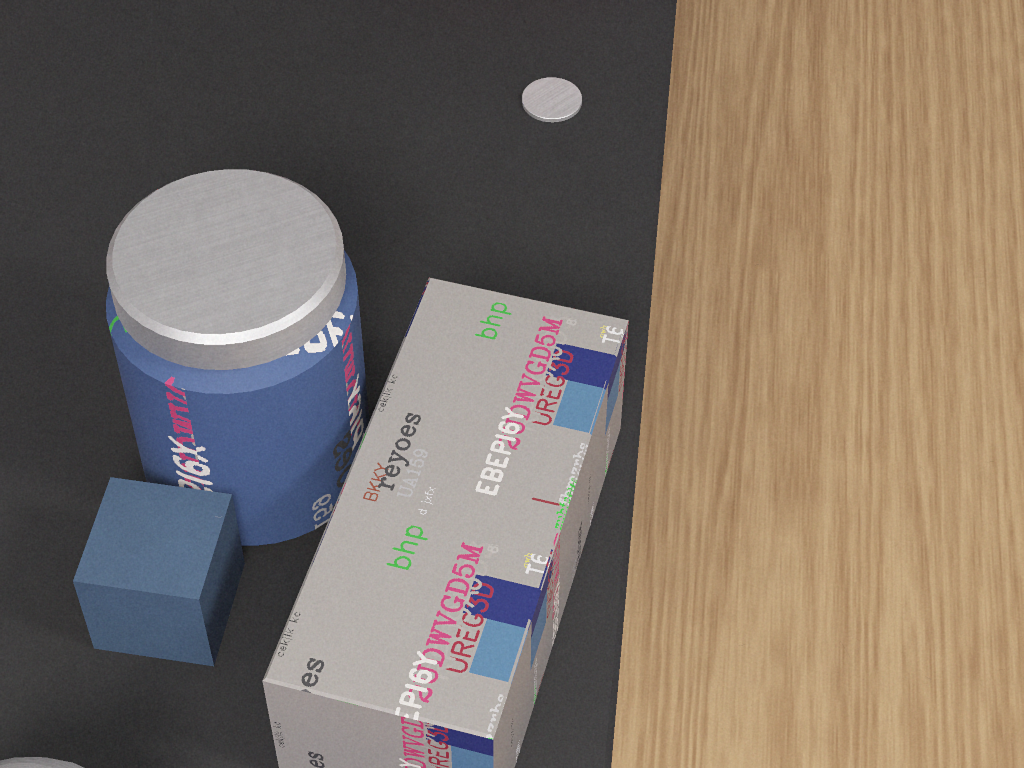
nearer to lens (the jar at (240, 346) / the point at (621, 491))	jar at (240, 346)
depth at the cube at (160, 571) (cm)	56.9
direct distance the point at (142, 259)–the cube at (160, 571) (cm)	9.0
more remote of the box at (452, 539) and the coin at (551, 99)	coin
